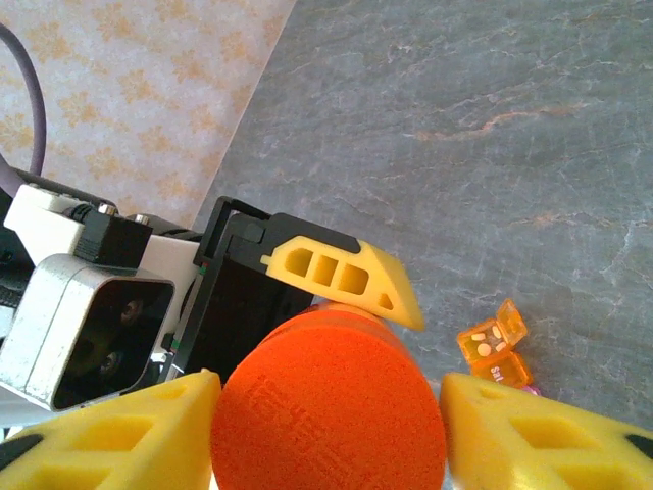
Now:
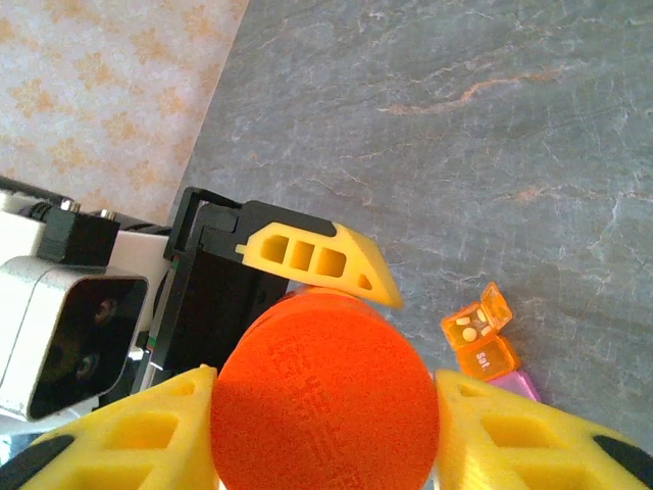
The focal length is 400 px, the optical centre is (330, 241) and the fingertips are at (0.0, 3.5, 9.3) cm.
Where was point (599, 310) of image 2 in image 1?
[610, 331]
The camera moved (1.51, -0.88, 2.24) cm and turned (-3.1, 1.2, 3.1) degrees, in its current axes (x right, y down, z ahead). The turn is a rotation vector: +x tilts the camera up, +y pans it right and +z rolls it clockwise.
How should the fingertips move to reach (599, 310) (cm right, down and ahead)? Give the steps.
Same point in image 1: (610, 331)
Lens distortion: small
Corrected for the turn = (610, 331) rotated by (3.1, -1.2, -3.1) degrees = (599, 293)
Disparity in y = 293 - 310 = -17 px
Pixels from centre = 293 - 241 = 52 px
Depth = (focal length * move down - pixels from centre * move ahead) / disparity = (400 * (-0.88) - 52 * 2.24) / (-17) = (-352 - 116.48) / (-17) = -468.48 / (-17) = 27.6 cm
Right of the camera: about 18.8 cm
Down from the camera: about 4.8 cm
From the fingertips = (right, down, depth) - fingertips = (18.8, 4.8, 27.6) - (0.0, 3.5, 9.3) = (18.8, 1.3, 18.3) cm
Would closing now pinch that exact spot? no
